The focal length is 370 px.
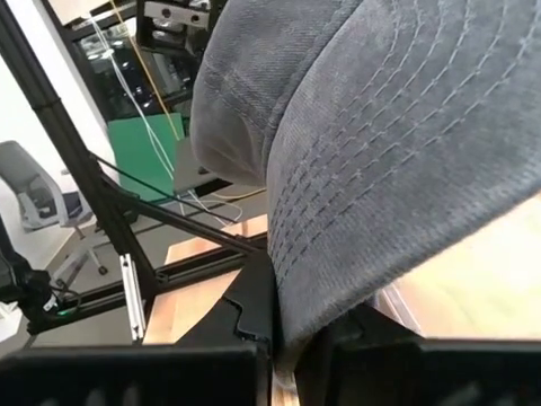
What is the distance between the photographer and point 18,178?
2.659 m

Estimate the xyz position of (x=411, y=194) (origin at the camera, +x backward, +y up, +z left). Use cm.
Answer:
(-6.7, 0.1, -2.5)

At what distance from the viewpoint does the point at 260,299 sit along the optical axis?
0.074 m

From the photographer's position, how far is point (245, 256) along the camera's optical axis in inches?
28.52

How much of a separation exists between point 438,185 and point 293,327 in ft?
0.127

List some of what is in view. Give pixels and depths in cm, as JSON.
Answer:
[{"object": "stitched brim", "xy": [409, 158], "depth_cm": 7.0}]

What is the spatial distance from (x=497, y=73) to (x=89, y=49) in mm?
4019

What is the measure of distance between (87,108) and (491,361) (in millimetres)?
3948

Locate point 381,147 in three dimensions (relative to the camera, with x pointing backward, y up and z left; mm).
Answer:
(-74, 11, -22)

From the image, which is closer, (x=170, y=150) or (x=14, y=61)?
(x=14, y=61)

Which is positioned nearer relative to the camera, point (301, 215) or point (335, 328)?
point (335, 328)

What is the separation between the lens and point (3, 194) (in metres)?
2.774

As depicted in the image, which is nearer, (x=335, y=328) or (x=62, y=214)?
(x=335, y=328)

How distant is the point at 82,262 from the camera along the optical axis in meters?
3.238

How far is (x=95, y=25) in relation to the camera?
331.2cm

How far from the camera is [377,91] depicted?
8.0 cm

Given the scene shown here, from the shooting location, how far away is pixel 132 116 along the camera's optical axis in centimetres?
357.5

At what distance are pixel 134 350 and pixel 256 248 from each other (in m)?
0.680
